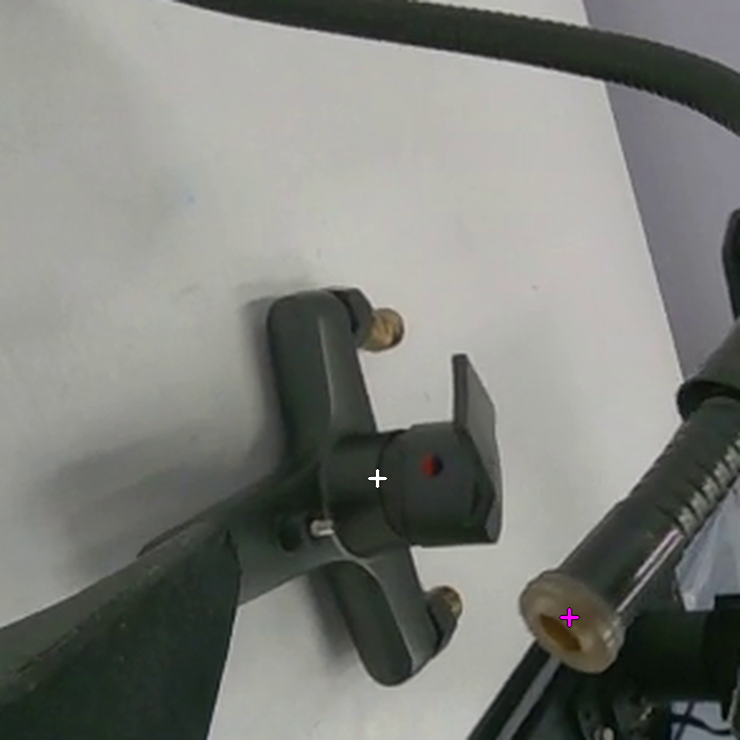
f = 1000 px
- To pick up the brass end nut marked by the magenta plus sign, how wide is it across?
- 0.7 inches
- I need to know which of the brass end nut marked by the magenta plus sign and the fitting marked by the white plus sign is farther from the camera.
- The fitting
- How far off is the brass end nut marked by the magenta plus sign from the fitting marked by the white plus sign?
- 9.5 inches
